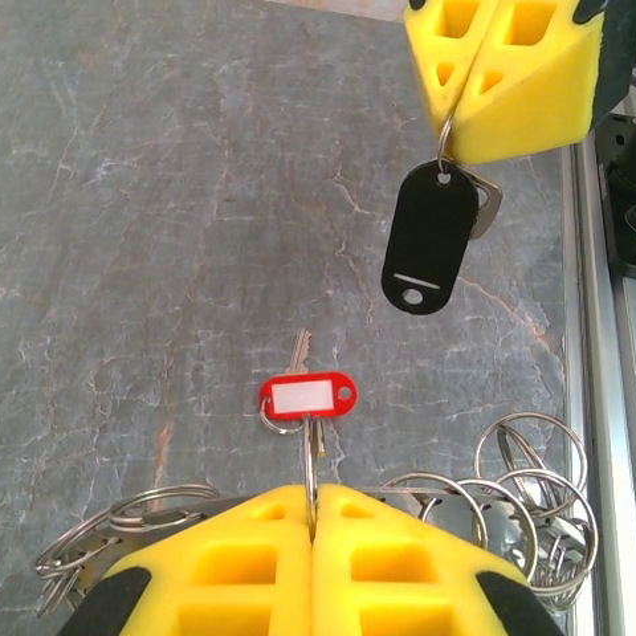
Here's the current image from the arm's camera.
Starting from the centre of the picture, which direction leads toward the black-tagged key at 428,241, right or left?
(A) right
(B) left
(A)
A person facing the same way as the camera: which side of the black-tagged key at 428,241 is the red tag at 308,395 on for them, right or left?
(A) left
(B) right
(A)
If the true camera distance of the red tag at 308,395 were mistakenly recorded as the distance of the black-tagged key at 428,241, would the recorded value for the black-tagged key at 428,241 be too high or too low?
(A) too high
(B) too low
(A)
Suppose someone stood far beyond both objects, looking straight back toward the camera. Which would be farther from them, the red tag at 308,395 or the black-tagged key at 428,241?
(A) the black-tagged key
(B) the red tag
(A)
